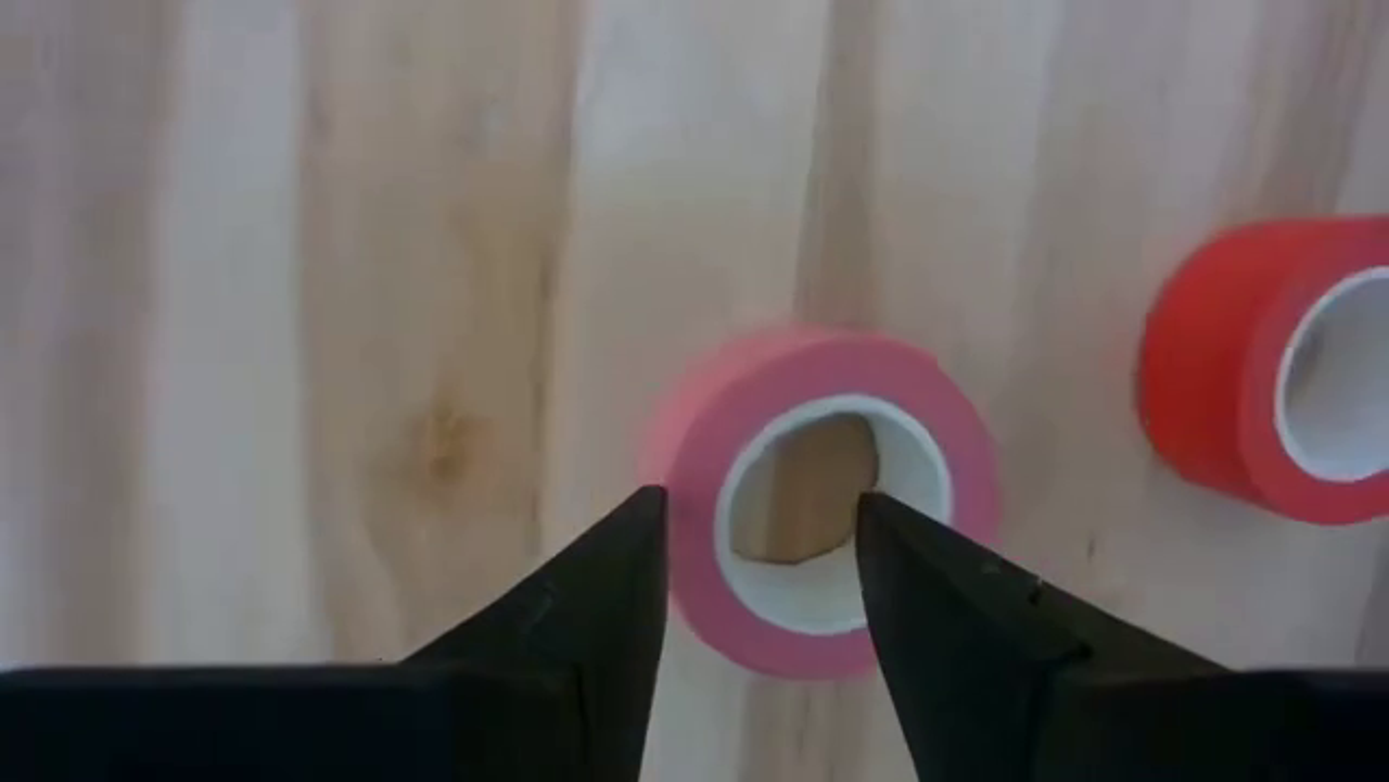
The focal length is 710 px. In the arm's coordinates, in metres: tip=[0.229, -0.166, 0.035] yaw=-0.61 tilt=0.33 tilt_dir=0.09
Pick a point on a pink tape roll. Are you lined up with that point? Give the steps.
Pink tape roll: at (827, 505)
Going straight down, the gripper lands at: (738, 495)
Error right in the picture ≈ 0.027 m
Error up in the picture ≈ -0.009 m
Picture right, in the arm's axes = (cos(yaw), sin(yaw)) = (cos(-0.61), sin(-0.61)) = (0.820, -0.573)
Picture up, in the arm's axes = (-sin(yaw), cos(yaw)) = (0.573, 0.820)
Move = error right × picture right + error up × picture up = 0.027 × (0.820, -0.573) + (-0.009) × (0.573, 0.820) = (0.017, -0.023) m
Goal = tip + move = (0.229, -0.166) + (0.017, -0.023) = (0.246, -0.189) m
Distance to move = √(0.017² + (-0.023)²) = 0.029 m
Lined up (within 0.02 m)? 0.029 ≥ 0.02, so no
